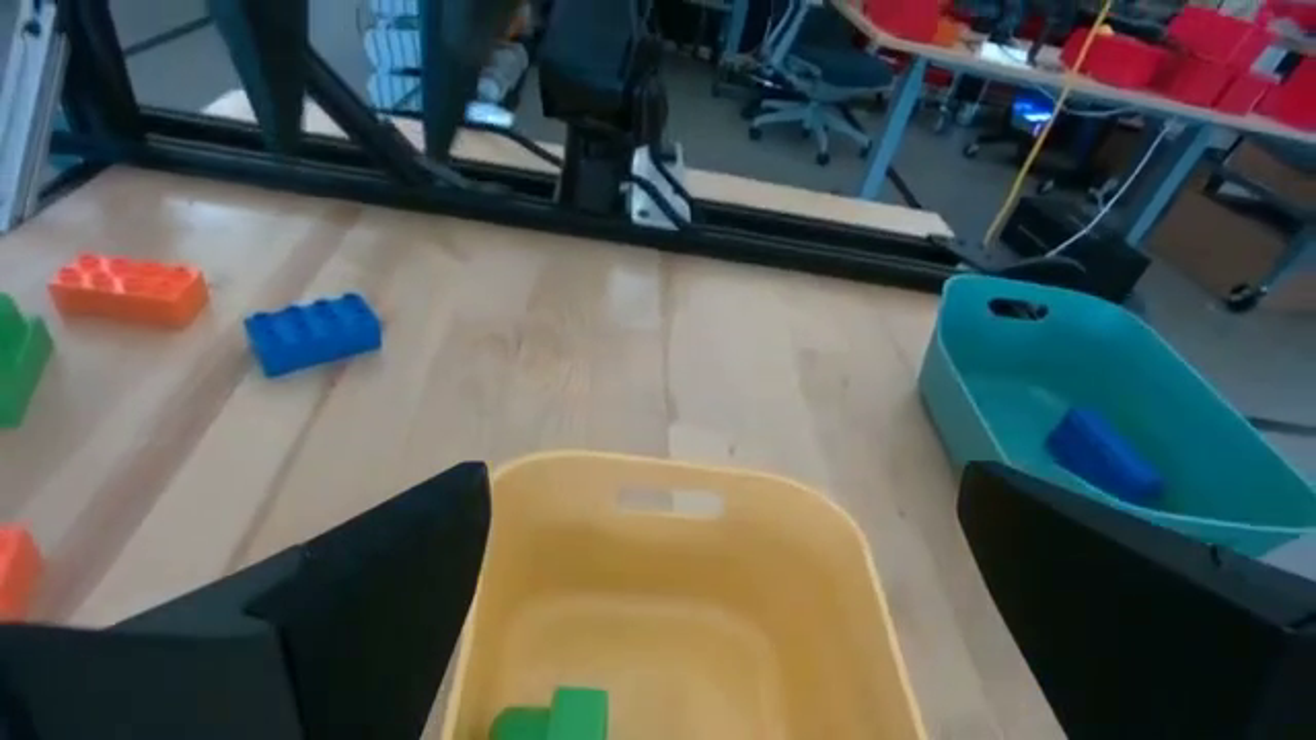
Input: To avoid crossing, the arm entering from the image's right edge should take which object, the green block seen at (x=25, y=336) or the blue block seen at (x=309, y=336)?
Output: The blue block.
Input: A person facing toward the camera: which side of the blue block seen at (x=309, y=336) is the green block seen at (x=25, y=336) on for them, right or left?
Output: Right.
